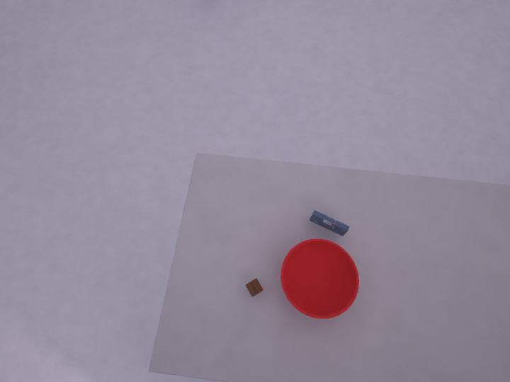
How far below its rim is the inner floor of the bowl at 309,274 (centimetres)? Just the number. 5
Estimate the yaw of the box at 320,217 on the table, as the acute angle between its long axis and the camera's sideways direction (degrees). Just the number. 27
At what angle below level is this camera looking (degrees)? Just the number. 67
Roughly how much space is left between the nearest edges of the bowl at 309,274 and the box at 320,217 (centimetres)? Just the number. 4
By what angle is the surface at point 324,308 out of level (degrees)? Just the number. 41
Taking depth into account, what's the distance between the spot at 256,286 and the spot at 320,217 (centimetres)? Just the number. 21
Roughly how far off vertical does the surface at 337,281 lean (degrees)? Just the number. 61
